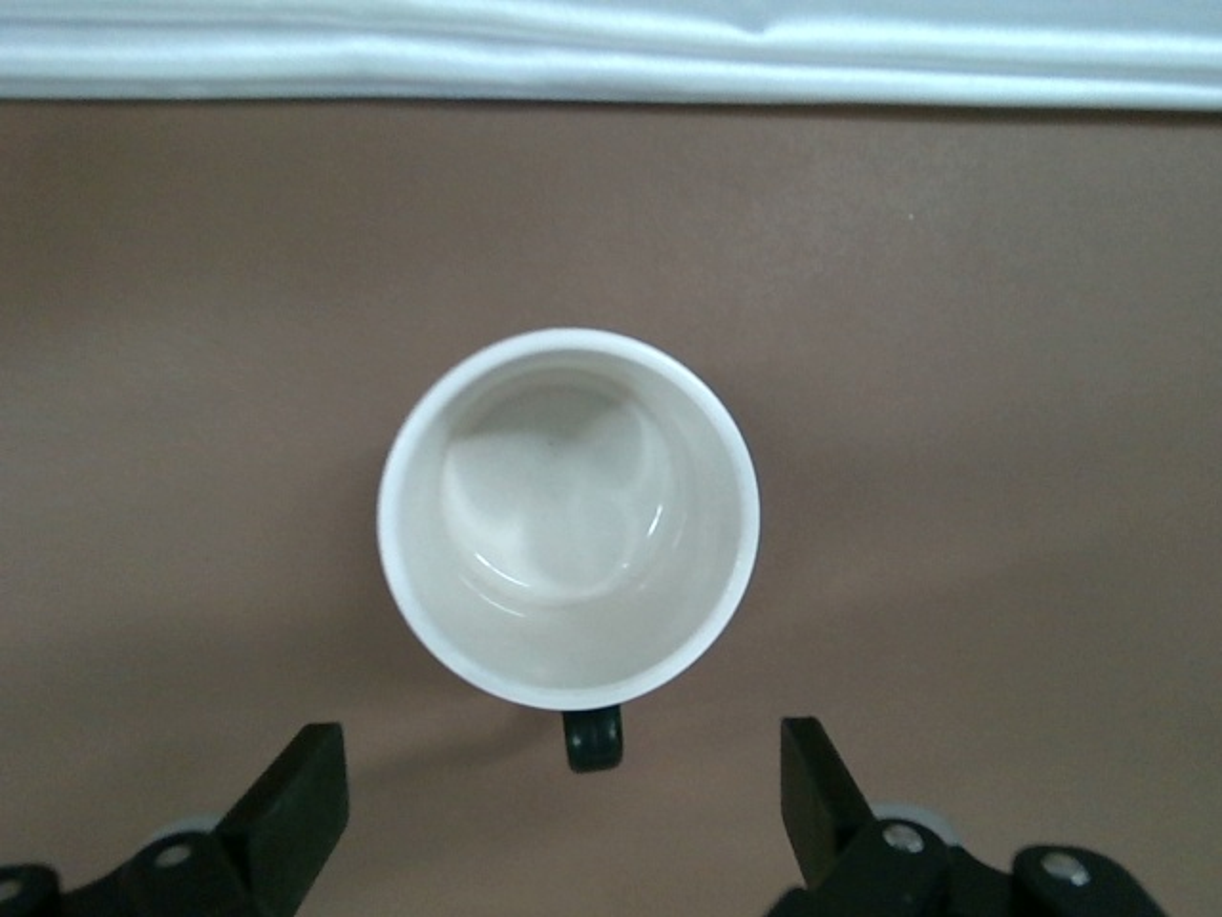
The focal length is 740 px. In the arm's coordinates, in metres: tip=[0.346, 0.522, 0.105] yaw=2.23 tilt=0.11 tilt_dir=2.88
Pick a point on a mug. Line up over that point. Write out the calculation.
Mug: pixel (569, 495)
Going straight down, the gripper lands at: (564, 703)
Error right in the image ≈ 0.004 m
Error up in the image ≈ 0.043 m
Image right, in the arm's axes = (cos(yaw), sin(yaw)) = (cos(2.23), sin(2.23)) = (-0.612, 0.790)
Image up, in the arm's axes = (-sin(yaw), cos(yaw)) = (-0.790, -0.612)
Move = error right * image right + error up * image up = 0.004 * (-0.612, 0.790) + 0.043 * (-0.790, -0.612) = (-0.036, -0.023) m
Target = tip + move = (0.346, 0.522) + (-0.036, -0.023) = (0.310, 0.499) m
Length of the move = sqrt((-0.036)^2 + (-0.023)^2) = 0.043 m
Already lined up (within 0.02 m)? 0.043 >= 0.02, so no
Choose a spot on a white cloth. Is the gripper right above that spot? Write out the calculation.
White cloth: pixel (940, 52)
Going straight down, the gripper lands at: (564, 703)
Error right in the image ≈ 0.140 m
Error up in the image ≈ 0.199 m
Image right, in the arm's axes = (cos(yaw), sin(yaw)) = (cos(2.23), sin(2.23)) = (-0.612, 0.790)
Image up, in the arm's axes = (-sin(yaw), cos(yaw)) = (-0.790, -0.612)
Move = error right * image right + error up * image up = 0.140 * (-0.612, 0.790) + 0.199 * (-0.790, -0.612) = (-0.243, -0.011) m
Target = tip + move = (0.346, 0.522) + (-0.243, -0.011) = (0.103, 0.511) m
Length of the move = sqrt((-0.243)^2 + (-0.011)^2) = 0.243 m
Lined up (within 0.02 m)? 0.243 >= 0.02, so no
